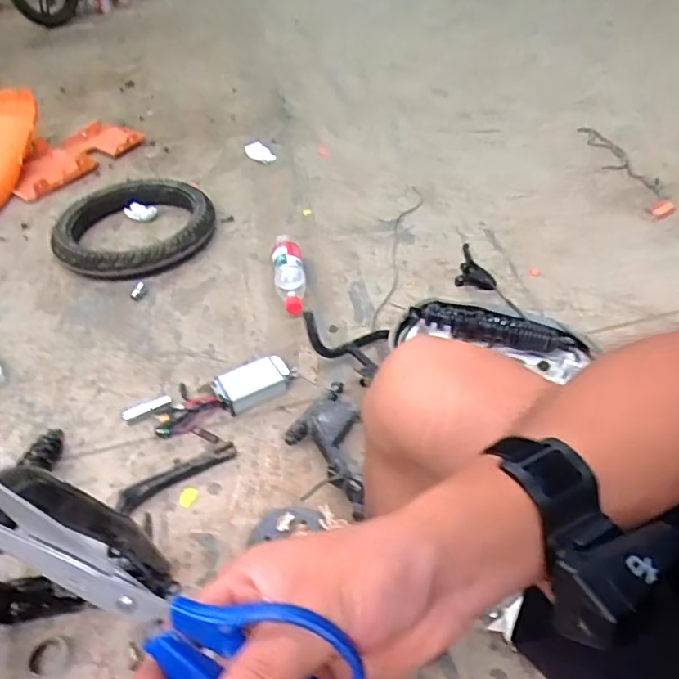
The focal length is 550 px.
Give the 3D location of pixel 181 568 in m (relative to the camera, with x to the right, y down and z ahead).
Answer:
(-0.217, 0.315, 0.759)

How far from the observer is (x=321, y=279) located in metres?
1.151

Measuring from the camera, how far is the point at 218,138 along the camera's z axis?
1512 mm

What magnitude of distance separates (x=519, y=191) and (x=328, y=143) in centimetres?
51.2

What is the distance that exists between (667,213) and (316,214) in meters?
0.788

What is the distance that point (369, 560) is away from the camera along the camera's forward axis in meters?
0.222

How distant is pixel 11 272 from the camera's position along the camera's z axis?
1197mm

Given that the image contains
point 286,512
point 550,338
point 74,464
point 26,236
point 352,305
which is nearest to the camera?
point 286,512

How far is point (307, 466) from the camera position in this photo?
87.2cm

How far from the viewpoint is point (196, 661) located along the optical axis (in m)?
0.207

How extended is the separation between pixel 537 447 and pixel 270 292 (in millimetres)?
894

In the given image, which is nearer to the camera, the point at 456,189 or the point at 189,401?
the point at 189,401

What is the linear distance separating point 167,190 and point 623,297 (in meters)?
1.012

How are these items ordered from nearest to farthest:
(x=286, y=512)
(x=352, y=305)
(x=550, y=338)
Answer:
(x=286, y=512), (x=550, y=338), (x=352, y=305)

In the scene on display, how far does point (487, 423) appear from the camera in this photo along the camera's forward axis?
0.350 metres

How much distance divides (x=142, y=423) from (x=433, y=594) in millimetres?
780

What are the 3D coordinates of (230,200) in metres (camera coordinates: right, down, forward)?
(-0.258, -0.330, 1.309)

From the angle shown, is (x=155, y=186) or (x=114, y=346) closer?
(x=114, y=346)

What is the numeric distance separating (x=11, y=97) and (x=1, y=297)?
0.627 metres

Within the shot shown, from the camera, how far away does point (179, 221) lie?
4.161ft

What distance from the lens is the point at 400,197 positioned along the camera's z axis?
1291 mm

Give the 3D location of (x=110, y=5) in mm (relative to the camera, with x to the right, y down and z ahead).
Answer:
(-909, -1324, 2195)

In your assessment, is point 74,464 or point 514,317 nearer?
point 74,464
